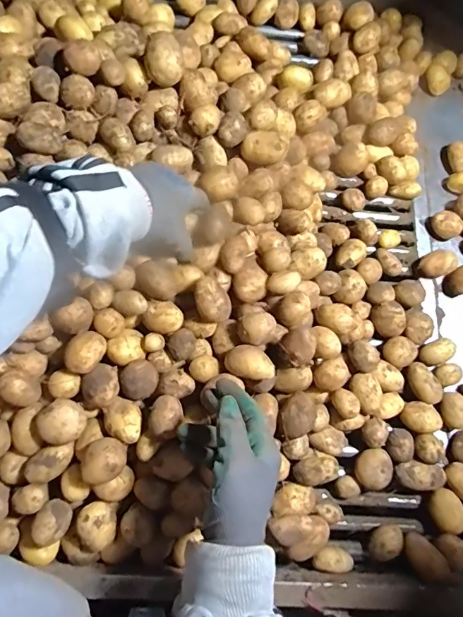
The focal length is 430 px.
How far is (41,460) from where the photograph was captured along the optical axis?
0.494 m

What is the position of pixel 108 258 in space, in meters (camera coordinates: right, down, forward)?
(-0.121, -0.050, 0.423)

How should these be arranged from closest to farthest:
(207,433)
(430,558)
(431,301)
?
(207,433), (430,558), (431,301)

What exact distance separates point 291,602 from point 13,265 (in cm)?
47.2

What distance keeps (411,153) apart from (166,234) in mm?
465

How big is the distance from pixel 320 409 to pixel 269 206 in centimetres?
28.5

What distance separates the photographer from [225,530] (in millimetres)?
365

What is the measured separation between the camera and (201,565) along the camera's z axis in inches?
14.14

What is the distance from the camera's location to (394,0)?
30.34 inches

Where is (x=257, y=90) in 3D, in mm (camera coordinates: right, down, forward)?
(42, -342, 663)

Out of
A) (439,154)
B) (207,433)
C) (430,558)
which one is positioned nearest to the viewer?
(207,433)

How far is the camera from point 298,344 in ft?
1.731

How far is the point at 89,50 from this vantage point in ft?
1.698

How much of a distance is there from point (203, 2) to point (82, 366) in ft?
2.260

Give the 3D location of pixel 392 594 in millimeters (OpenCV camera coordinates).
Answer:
(188, 334, 506)

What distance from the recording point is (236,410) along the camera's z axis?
1.383ft

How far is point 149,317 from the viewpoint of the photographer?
53.3 centimetres

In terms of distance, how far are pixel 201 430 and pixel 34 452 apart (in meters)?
0.206

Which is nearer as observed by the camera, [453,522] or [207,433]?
[207,433]

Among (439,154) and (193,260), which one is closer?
(193,260)

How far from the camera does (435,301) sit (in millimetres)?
664

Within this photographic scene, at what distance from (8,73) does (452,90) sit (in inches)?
29.06

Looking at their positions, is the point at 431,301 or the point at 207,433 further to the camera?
the point at 431,301
